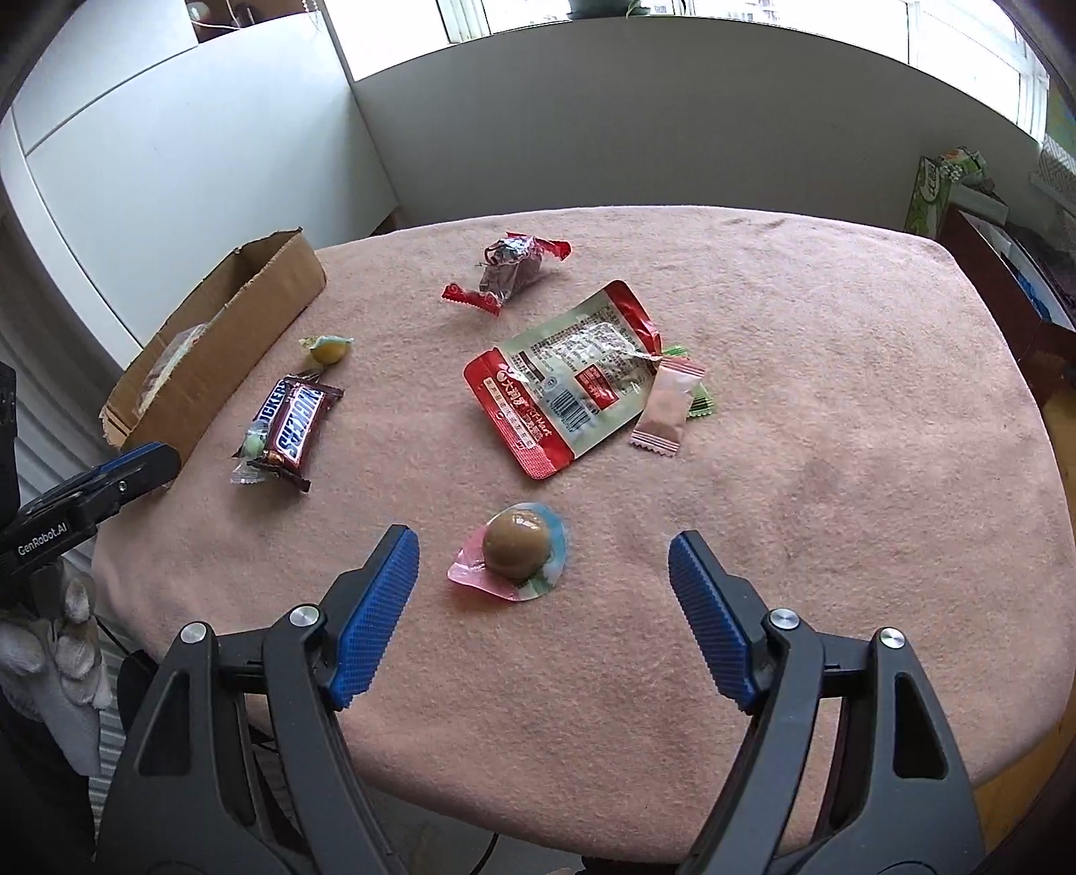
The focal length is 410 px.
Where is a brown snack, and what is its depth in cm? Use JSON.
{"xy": [517, 545], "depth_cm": 15.1}
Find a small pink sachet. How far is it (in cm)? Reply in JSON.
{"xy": [659, 429], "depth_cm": 18.0}
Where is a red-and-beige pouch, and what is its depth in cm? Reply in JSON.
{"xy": [558, 387], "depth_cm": 19.5}
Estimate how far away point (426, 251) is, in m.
0.34
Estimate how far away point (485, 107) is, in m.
0.59
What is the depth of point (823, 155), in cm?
50.4
